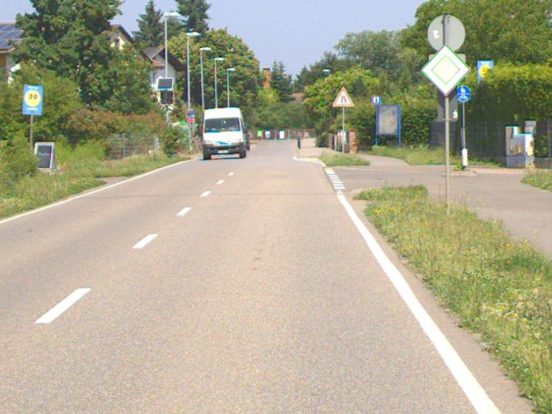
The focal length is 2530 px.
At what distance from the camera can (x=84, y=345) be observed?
58.6ft

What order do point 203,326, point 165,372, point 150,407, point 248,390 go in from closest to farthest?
1. point 150,407
2. point 248,390
3. point 165,372
4. point 203,326

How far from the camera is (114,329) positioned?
19.4 meters

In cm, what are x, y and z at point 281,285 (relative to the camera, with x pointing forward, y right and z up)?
(2439, 5, -76)

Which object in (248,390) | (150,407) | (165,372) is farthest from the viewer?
(165,372)

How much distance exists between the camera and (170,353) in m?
17.2

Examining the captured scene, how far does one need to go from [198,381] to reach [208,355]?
1.74 m

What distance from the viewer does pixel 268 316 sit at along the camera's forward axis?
66.6 ft

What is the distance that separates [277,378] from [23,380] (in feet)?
5.05

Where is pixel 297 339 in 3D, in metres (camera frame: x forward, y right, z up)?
(18.40, 0.16, -0.96)

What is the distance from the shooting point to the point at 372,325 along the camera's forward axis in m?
19.5

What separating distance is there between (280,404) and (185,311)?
23.5 feet

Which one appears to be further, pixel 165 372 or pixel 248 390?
pixel 165 372

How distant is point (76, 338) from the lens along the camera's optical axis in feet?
60.5

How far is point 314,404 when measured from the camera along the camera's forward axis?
1409 centimetres

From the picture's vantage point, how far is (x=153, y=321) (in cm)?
2000

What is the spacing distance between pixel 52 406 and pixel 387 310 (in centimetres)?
757

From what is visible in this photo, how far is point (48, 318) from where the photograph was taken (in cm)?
2030

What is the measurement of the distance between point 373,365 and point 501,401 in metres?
2.07

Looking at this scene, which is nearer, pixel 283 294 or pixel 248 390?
pixel 248 390

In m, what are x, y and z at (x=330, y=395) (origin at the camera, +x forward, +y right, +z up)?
(14.57, 0.32, -1.08)

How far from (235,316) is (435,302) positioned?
2.50m
